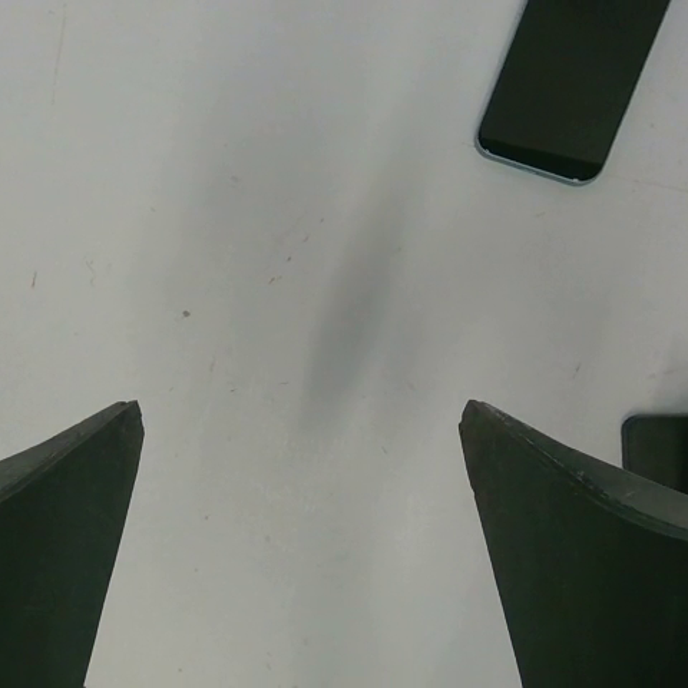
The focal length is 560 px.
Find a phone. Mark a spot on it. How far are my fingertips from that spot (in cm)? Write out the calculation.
Where the fingertips would meet: at (300, 412), depth ≈ 14.9 cm
Phone: at (576, 56), depth ≈ 30.0 cm
Forward = object depth - fingertip depth = 30.0 - 14.9 = 15.1 cm
Right of the fingertips ≈ 14.9 cm
Down from the fingertips ≈ -17.5 cm
Total distance = sqrt(forward^2 + right^2 + down^2) = sqrt(15.1^2 + 14.9^2 + (-17.5)^2) = 27.5 cm
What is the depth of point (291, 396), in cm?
33.3
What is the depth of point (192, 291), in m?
0.342
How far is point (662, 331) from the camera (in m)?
0.301
